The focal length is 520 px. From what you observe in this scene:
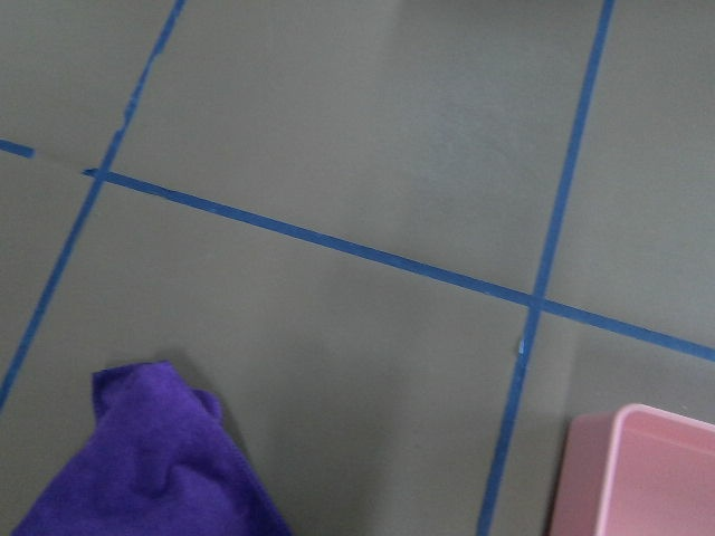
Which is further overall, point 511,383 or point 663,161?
point 663,161

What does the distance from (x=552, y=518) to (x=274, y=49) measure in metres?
0.47

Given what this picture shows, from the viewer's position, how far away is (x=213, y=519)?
14.49 inches

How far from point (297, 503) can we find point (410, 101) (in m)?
0.36

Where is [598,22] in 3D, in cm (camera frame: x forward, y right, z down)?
(48.9, 22.7, -23.1)

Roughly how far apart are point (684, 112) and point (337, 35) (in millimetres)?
327

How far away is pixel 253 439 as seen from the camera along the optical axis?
0.41 meters

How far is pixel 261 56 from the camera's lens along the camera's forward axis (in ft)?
1.64

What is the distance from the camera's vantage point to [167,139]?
0.48m

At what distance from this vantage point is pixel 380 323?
43.2 centimetres

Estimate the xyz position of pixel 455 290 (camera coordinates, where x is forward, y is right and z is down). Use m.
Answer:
(0.435, 0.081, 0.021)

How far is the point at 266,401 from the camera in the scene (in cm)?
42.1

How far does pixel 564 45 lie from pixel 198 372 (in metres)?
0.45

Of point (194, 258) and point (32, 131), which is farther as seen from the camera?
point (32, 131)

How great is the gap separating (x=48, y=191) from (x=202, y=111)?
15.9cm

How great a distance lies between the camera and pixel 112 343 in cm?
43.9

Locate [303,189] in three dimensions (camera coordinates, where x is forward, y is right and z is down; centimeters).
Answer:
(46.4, -5.0, -6.9)

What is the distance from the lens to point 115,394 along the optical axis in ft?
1.37

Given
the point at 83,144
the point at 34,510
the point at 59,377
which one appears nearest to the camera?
the point at 34,510

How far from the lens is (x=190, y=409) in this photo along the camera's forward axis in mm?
385

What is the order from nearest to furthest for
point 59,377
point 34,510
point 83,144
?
point 34,510 < point 59,377 < point 83,144

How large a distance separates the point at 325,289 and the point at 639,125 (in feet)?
1.04
